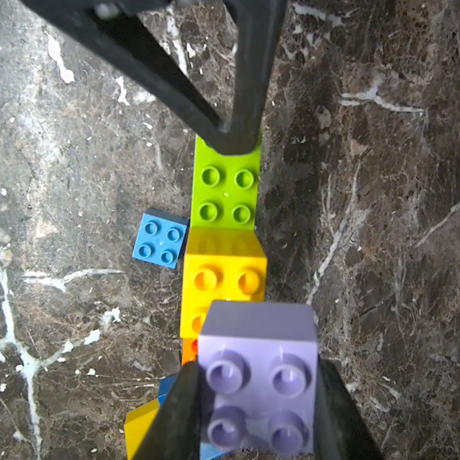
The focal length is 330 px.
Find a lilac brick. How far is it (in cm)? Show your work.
Pixel: (257, 343)
Opposite edges: (205, 374), (315, 380)
Size in the image = √((315 - 205)² + (380 - 374)²) = 110 px
Physical size ≈ 2.8 cm
Depth = focal length · physical size / size in the image = 330 · 2.8 / 110 = 8.4 cm
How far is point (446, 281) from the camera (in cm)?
29.7
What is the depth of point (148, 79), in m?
0.100
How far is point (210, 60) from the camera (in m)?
0.243
